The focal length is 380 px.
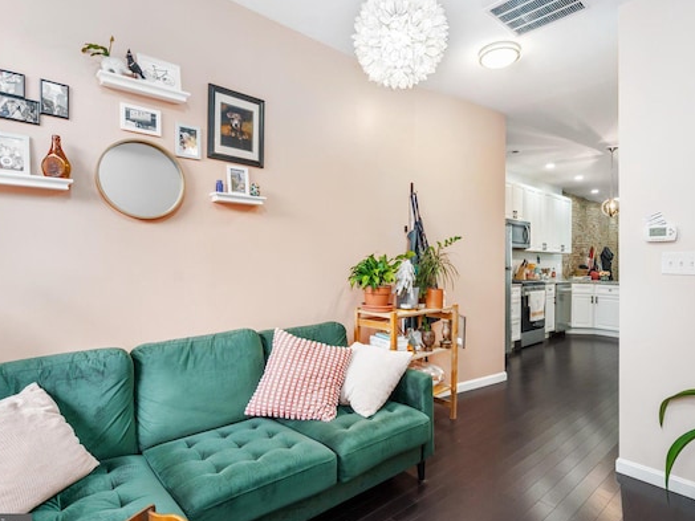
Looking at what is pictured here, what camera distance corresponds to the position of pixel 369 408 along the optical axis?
197 cm

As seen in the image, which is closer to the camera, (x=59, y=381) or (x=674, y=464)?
(x=59, y=381)

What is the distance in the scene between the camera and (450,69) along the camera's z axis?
2993mm

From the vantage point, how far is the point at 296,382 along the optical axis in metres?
2.00

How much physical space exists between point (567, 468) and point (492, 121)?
3.16 meters

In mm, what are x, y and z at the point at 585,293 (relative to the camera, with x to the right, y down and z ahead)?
(4173, 580, 6412)

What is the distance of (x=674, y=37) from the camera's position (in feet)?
6.60

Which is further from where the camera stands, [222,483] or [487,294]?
[487,294]

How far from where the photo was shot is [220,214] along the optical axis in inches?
89.2

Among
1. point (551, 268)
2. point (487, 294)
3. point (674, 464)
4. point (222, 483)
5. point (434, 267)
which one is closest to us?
point (222, 483)

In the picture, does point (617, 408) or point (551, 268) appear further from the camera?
point (551, 268)

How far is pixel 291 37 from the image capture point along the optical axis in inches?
101

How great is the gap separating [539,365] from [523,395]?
1295mm

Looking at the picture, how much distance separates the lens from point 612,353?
5.06 metres

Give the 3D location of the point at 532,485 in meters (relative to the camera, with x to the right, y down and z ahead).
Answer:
(1.02, 1.24, 2.04)

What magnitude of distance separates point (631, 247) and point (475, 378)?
199 centimetres

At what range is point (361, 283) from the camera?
2.59m

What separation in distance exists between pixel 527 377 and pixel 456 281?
4.87 feet

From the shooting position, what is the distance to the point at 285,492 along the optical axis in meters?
1.49

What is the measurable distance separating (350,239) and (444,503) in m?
1.76

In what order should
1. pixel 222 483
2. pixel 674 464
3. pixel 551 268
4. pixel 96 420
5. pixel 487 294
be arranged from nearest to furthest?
pixel 222 483 < pixel 96 420 < pixel 674 464 < pixel 487 294 < pixel 551 268

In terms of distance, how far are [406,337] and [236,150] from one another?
1745 millimetres

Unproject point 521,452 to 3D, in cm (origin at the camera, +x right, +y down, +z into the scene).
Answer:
(114, 125, 240)
